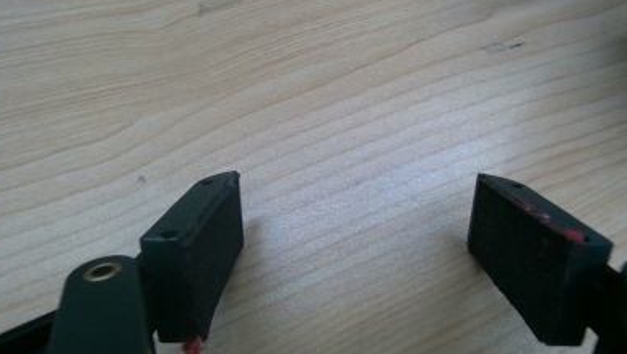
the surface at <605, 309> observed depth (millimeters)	77
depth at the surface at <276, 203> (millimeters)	164
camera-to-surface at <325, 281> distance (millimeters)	149
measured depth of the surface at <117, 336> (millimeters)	55
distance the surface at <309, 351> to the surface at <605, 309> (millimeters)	97
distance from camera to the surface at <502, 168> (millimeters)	174
